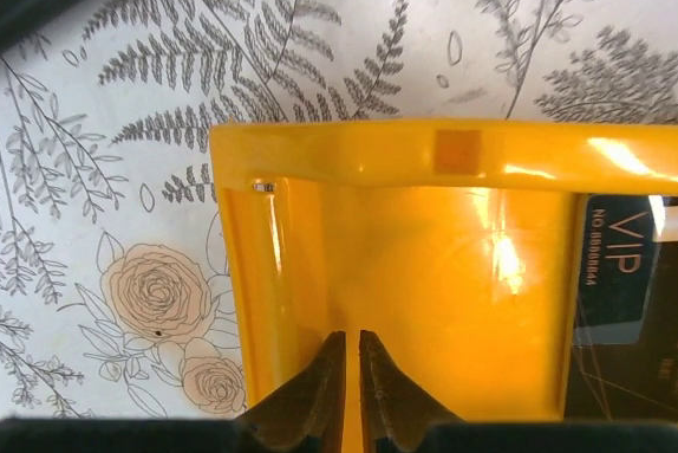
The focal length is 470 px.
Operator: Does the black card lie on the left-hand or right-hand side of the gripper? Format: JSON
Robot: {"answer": "right"}
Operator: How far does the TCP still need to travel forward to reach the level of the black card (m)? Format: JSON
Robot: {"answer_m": 0.006}
